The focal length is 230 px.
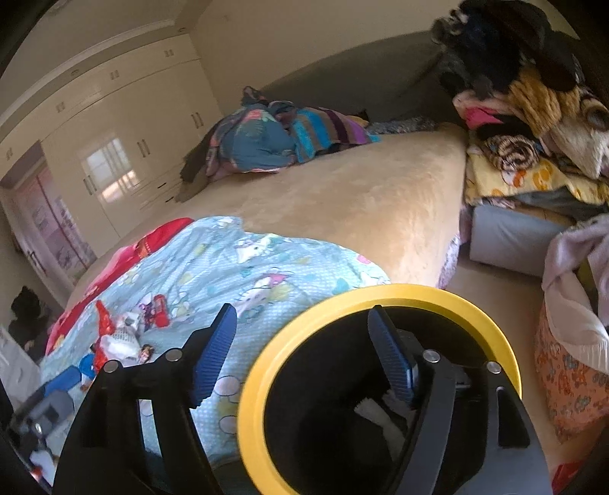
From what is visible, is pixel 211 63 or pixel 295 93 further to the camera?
pixel 211 63

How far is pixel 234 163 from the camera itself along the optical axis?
1.018 m

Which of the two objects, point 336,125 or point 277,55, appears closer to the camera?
point 336,125

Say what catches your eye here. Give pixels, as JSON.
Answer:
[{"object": "yellow-rimmed bin", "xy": [380, 301]}]

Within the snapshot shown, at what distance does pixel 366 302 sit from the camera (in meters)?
0.263

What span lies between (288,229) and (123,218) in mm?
2651

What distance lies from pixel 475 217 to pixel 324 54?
1666 millimetres

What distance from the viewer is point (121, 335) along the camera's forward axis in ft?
0.917

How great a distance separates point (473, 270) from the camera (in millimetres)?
734

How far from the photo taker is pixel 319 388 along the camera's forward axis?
0.740ft

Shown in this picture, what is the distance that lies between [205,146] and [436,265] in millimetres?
1578

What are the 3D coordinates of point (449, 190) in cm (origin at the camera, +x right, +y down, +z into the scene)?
(43.3, -17.5, 57.5)

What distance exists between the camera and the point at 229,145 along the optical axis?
117.8cm

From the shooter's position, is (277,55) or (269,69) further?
(269,69)

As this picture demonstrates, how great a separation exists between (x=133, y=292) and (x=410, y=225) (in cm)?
70.7

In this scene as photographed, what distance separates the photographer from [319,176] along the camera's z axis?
80.2 centimetres

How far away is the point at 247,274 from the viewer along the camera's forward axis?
390mm

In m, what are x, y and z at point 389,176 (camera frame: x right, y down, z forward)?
(0.242, -0.207, 0.601)
